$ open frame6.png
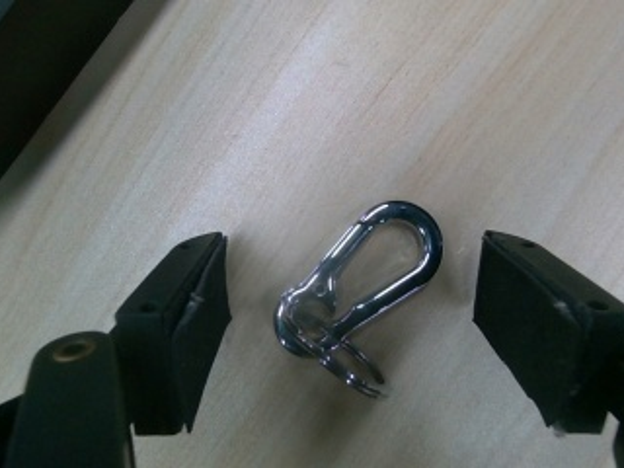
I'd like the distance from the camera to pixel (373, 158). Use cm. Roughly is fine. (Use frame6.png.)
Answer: 11
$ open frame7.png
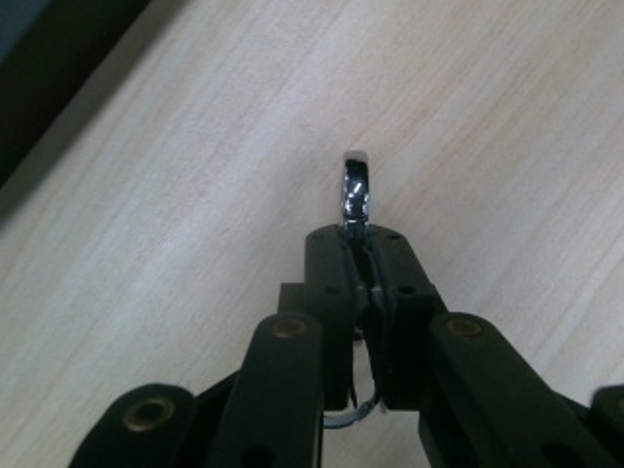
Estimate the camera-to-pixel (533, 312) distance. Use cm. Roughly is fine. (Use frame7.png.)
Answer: 13
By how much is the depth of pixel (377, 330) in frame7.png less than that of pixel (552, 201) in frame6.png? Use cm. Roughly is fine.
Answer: 3
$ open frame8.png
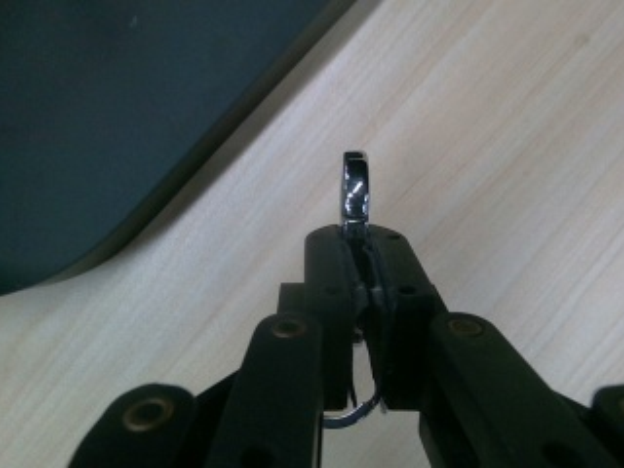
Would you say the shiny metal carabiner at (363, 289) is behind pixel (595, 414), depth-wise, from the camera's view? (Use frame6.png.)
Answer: Yes
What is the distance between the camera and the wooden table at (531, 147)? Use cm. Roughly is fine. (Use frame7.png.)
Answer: 12
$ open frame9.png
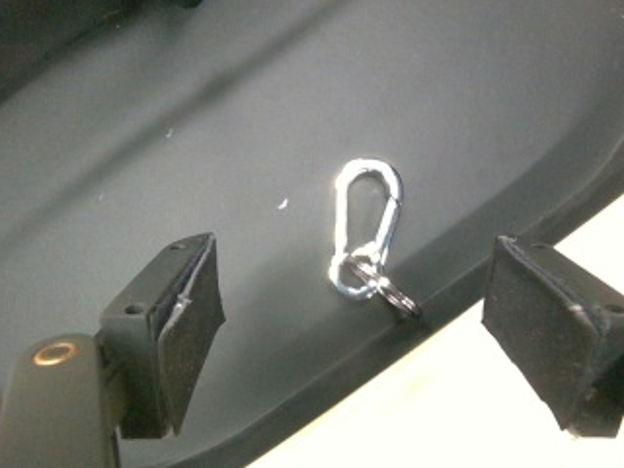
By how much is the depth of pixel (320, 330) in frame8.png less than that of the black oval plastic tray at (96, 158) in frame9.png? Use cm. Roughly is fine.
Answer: 8
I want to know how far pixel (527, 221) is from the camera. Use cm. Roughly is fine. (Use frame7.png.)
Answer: 12
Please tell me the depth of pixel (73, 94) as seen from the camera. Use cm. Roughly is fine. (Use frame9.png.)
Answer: 15
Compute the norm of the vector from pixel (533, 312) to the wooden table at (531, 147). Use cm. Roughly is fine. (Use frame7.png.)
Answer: 5
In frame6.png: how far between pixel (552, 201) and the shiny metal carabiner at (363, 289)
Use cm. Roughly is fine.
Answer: 6
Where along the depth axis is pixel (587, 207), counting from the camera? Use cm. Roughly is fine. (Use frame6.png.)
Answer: 11
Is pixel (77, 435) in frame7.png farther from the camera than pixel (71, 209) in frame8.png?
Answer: No
